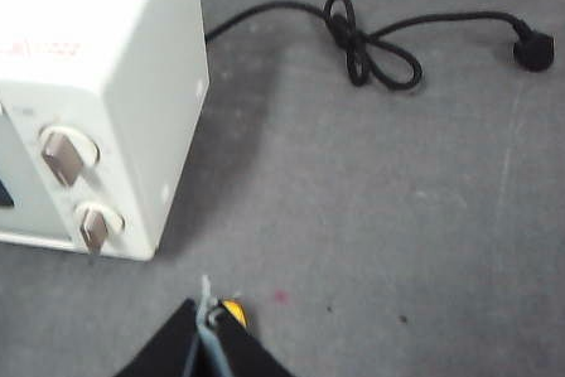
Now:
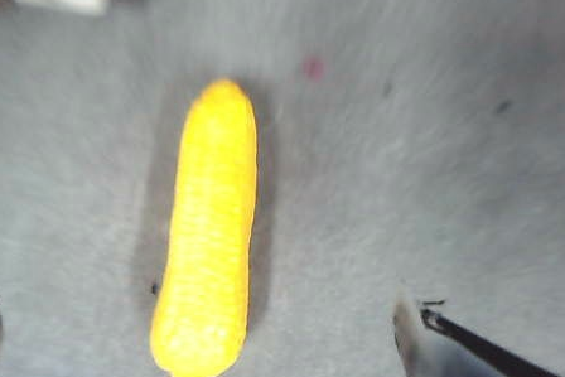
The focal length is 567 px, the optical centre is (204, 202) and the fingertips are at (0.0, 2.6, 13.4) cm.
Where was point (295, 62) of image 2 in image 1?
[269, 294]
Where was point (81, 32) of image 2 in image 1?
[133, 277]
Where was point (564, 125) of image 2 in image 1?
[443, 330]
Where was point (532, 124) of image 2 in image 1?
[423, 330]
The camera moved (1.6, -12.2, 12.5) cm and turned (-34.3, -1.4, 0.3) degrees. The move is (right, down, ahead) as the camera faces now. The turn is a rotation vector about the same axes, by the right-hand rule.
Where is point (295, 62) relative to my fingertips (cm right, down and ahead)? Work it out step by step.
In image 1: (269, 294)
Lens distortion: small
Without the rotation = (269, 294) rotated by (34.3, 1.4, -0.3) degrees = (290, -64)
Parallax in y = -64 - 62 = -126 px
Pixels from centre = -64 - 202 = -266 px
Depth = (focal length * move down - pixels from centre * move ahead) / parallax = (567 * (-12.2) - (-266) * 12.5) / (-126) = (-6917.4 - (-3325)) / (-126) = -3592.4 / (-126) = 28.5 cm
Right of the camera = (x - centre x) * depth / focal length = (295 - 204) * 28.5 / 567 = 4.6 cm
Down from the camera = (y - centre y) * depth / focal length = (62 - 202) * 28.5 / 567 = -7.0 cm
Offset = (right, down, depth) - fingertips = (4.6, -7.0, 28.5) - (0.0, 2.6, 13.4) = (4.6, -9.6, 15.1) cm
Between the fingers? no
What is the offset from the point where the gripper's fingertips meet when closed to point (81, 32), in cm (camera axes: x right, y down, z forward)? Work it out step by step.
In image 1: (133, 277)
Lens distortion: small
Without the rotation = (133, 277) rotated by (34.3, 1.4, -0.3) degrees = (140, -83)
Parallax in y = -83 - 32 = -115 px
Pixels from centre = -83 - 202 = -285 px
Depth = (focal length * move down - pixels from centre * move ahead) / parallax = (567 * (-12.2) - (-285) * 12.5) / (-115) = (-6917.4 - (-3562.5)) / (-115) = -3354.9 / (-115) = 29.2 cm
Right of the camera = (x - centre x) * depth / focal length = (81 - 204) * 29.2 / 567 = -6.3 cm
Down from the camera = (y - centre y) * depth / focal length = (32 - 202) * 29.2 / 567 = -8.8 cm
Offset = (right, down, depth) - fingertips = (-6.3, -8.8, 29.2) - (0.0, 2.6, 13.4) = (-6.3, -11.4, 15.8) cm
Between the fingers? no
